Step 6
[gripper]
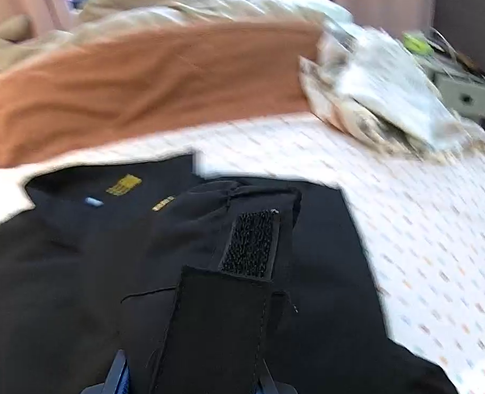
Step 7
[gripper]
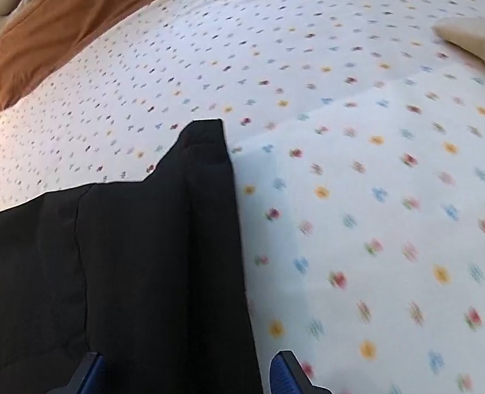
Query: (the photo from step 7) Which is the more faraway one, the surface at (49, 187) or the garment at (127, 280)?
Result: The surface at (49, 187).
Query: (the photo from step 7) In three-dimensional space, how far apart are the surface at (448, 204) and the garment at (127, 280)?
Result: Roughly 157 millimetres.
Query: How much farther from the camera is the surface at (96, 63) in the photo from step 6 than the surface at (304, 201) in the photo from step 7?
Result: 366 millimetres.
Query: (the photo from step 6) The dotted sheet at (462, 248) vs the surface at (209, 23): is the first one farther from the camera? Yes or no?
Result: No.
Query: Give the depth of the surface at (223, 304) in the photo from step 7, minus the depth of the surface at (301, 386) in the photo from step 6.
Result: -66 millimetres.
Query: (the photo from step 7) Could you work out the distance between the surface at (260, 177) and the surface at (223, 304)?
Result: Roughly 85 millimetres.
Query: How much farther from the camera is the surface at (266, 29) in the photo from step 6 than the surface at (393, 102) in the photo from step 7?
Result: 438 millimetres.
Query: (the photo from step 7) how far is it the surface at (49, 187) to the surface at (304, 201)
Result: Roughly 289 millimetres.
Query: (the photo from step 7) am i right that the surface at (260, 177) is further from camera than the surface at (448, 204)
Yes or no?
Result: Yes.
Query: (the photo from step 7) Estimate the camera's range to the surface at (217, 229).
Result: Roughly 163 millimetres.
